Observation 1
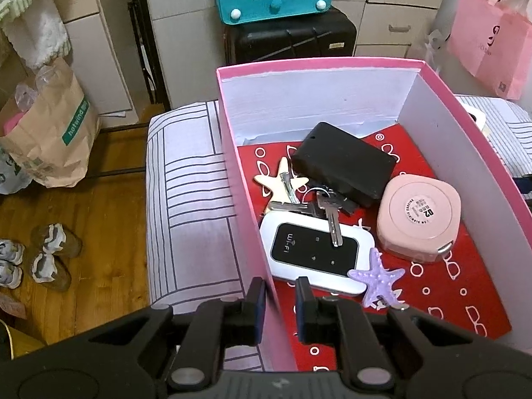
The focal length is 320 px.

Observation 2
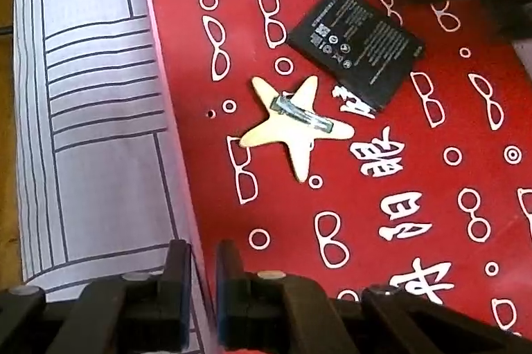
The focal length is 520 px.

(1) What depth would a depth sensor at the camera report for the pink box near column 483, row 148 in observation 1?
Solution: I'd say 225 millimeters.
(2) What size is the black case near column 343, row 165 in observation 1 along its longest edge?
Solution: Around 88 millimeters long.
